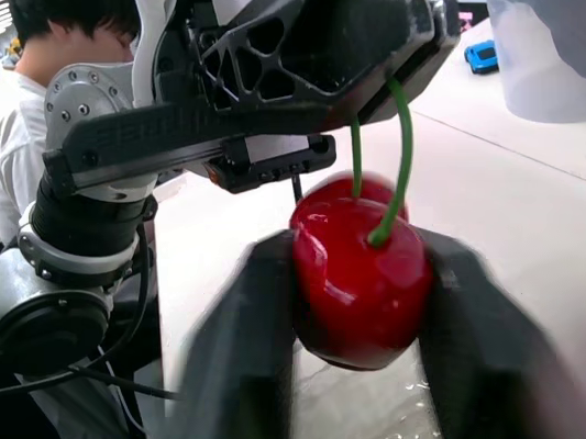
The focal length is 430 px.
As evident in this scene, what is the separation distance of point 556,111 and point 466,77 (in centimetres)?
19.2

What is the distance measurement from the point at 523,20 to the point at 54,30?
0.80 meters

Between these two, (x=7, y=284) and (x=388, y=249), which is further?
(x=7, y=284)

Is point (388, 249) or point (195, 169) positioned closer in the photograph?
point (388, 249)

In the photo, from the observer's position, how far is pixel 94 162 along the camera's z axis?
110 millimetres

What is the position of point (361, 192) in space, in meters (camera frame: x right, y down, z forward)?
(0.015, -0.006, 0.093)

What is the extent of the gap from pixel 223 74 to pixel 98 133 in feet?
0.12

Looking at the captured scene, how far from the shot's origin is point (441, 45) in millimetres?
61

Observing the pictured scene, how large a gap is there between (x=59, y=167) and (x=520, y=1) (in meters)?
0.44

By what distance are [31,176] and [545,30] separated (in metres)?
0.85

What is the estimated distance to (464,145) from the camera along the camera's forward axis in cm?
45.9

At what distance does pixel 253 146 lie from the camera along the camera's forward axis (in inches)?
4.61

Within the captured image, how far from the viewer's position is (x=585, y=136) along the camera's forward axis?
392 millimetres

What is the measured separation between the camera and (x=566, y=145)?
1.286 ft

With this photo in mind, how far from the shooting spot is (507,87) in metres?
0.47

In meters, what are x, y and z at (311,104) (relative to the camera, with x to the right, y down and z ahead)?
(0.003, -0.019, 0.070)

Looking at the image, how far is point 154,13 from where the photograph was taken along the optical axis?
5.25 inches

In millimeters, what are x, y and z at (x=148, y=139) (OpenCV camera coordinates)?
(-36, -20, 110)

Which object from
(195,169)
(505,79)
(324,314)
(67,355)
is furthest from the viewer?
(505,79)

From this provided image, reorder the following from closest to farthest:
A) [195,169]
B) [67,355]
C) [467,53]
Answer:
[195,169] < [67,355] < [467,53]

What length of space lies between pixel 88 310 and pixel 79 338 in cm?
2.1

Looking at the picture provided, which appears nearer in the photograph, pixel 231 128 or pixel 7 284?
pixel 231 128

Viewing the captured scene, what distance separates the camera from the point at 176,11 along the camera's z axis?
4.89 inches
